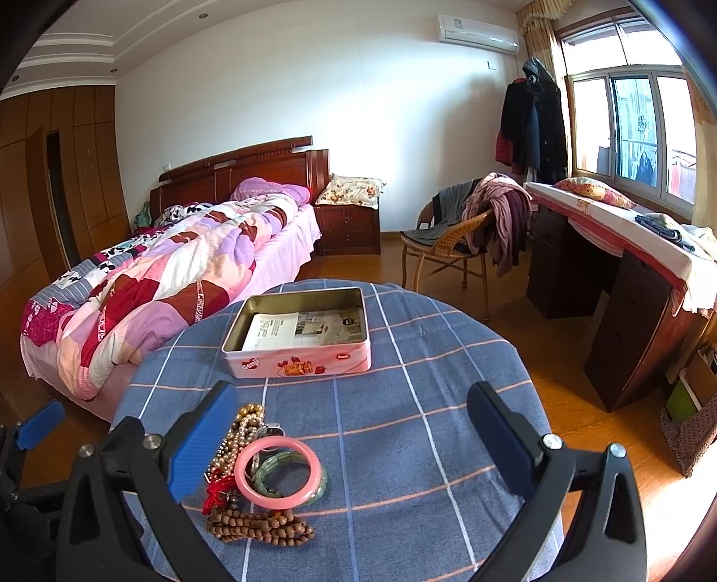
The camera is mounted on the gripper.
Relative to the camera, the tin near (300, 333) sits at a depth of 0.430 m.
Relative to the camera, the wooden beads near (260, 527) sits at a depth of 0.152 m.
Relative to the camera, the point at (543, 282) sits at a depth of 1.346 m.
Relative to the camera, the point at (330, 202) sits at a depth of 2.117 m.
Relative to the camera, the point at (439, 505) sits at a depth of 0.184 m.
Relative to the camera, the point at (467, 113) sits at a depth of 1.933 m.
Along the camera's viewing axis, the point at (269, 387) is 0.337 m out.
Of the point at (556, 359) and the point at (203, 167), the camera is farther from the point at (203, 167).
